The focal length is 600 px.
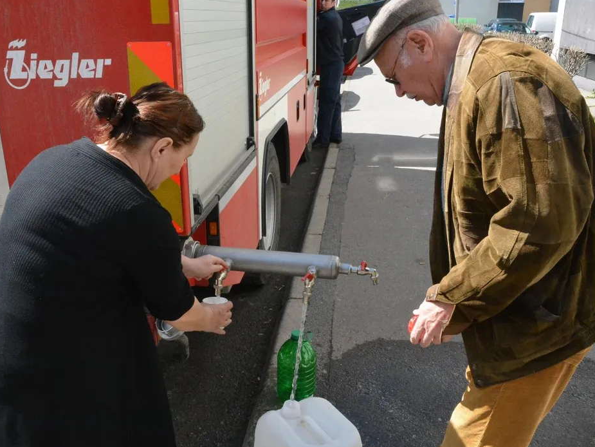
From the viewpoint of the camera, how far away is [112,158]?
155 centimetres

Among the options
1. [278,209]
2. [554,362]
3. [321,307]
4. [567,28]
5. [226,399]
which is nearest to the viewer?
[554,362]

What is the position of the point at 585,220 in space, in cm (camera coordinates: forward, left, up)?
(156, -74, 1)

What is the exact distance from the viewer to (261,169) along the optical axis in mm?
4133

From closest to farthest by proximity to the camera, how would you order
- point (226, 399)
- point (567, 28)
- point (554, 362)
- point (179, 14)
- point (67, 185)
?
point (67, 185), point (554, 362), point (179, 14), point (226, 399), point (567, 28)

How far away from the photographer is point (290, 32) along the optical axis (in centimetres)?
516

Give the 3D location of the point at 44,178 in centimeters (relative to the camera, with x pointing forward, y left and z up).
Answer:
(150, 64, 11)

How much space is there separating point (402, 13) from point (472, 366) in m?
1.06

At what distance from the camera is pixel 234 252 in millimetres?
2367

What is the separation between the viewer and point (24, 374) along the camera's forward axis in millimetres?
1537

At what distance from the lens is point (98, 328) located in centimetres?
158

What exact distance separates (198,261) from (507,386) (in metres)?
1.09

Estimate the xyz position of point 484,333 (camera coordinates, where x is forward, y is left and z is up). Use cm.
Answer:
(181, -56, -33)

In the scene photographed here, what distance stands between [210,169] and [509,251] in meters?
1.62

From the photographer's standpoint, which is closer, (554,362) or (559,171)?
(559,171)

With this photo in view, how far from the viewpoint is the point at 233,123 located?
128 inches

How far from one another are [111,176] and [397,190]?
5589 mm

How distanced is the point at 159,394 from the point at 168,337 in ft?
2.31

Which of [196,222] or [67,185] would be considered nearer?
[67,185]

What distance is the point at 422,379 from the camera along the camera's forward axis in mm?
3338

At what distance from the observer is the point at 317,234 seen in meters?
5.43

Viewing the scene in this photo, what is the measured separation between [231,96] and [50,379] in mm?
1948

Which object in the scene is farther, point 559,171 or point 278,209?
point 278,209
